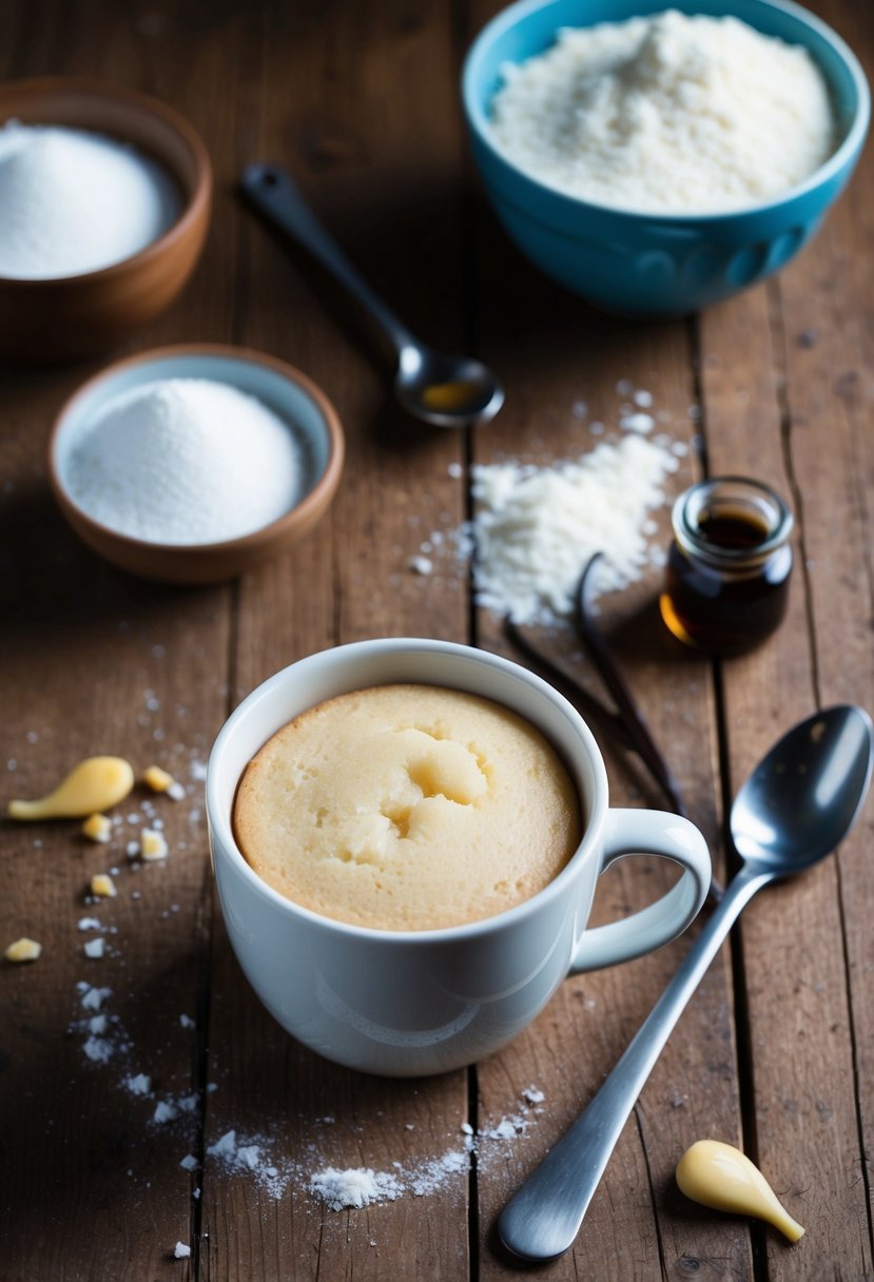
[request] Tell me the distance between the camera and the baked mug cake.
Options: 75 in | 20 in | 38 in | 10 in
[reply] 20 in
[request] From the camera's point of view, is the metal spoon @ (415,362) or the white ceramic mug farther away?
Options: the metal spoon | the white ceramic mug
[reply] the metal spoon
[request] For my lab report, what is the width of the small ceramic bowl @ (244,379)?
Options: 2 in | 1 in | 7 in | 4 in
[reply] 4 in
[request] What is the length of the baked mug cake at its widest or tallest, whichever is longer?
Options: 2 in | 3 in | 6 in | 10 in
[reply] 3 in
